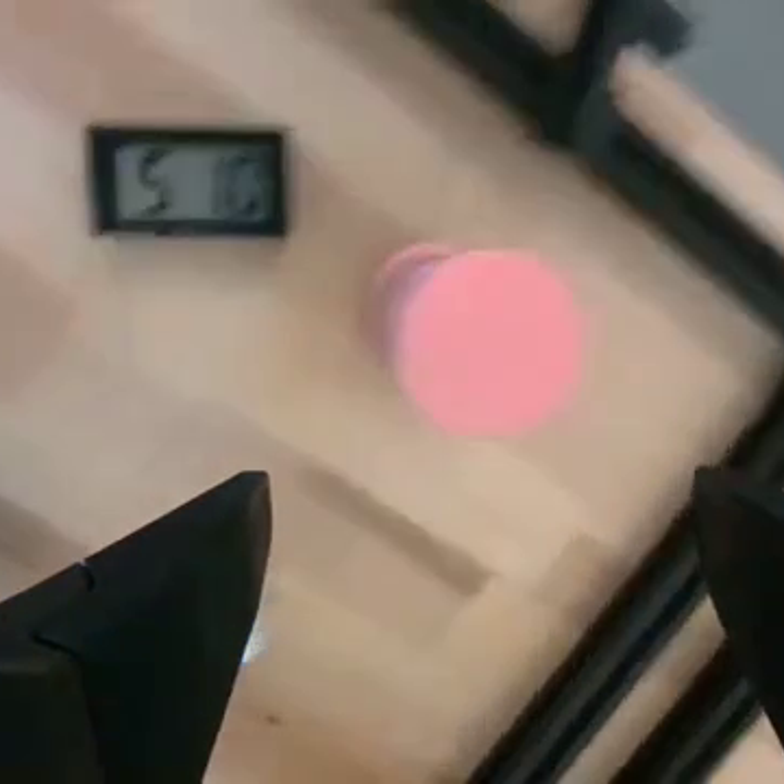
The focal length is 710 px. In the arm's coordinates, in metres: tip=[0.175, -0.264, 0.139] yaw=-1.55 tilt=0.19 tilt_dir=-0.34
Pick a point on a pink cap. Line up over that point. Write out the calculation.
Pink cap: at (482, 336)
Going straight down, the gripper lands at: (458, 423)
Gap right in the picture ≈ 0.005 m
Gap up in the picture ≈ 0.020 m
Picture right, in the arm's axes = (cos(yaw), sin(yaw)) = (cos(-1.55), sin(-1.55)) = (0.021, -1.000)
Picture up, in the arm's axes = (-sin(yaw), cos(yaw)) = (1.000, 0.021)
Move = gap right * picture right + gap up * picture up = 0.005 * (0.021, -1.000) + 0.020 * (1.000, 0.021) = (0.020, -0.005) m
New position = tip + move = (0.175, -0.264) + (0.020, -0.005) = (0.195, -0.269) m
Distance to move = sqrt(0.020^2 + (-0.005)^2) = 0.021 m
Lined up already (within 0.02 m)? 0.021 >= 0.02, so no
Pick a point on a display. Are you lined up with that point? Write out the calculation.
Display: at (190, 179)
Going straight down, the gripper lands at: (458, 423)
Gap right in the picture ≈ -0.079 m
Gap up in the picture ≈ 0.063 m
Picture right, in the arm's axes = (cos(yaw), sin(yaw)) = (cos(-1.55), sin(-1.55)) = (0.021, -1.000)
Picture up, in the arm's axes = (-sin(yaw), cos(yaw)) = (1.000, 0.021)
Move = gap right * picture right + gap up * picture up = -0.079 * (0.021, -1.000) + 0.063 * (1.000, 0.021) = (0.061, 0.080) m
New position = tip + move = (0.175, -0.264) + (0.061, 0.080) = (0.236, -0.184) m
Distance to move = sqrt(0.061^2 + 0.080^2) = 0.101 m
Lined up (within 0.02 m)? 0.101 >= 0.02, so no
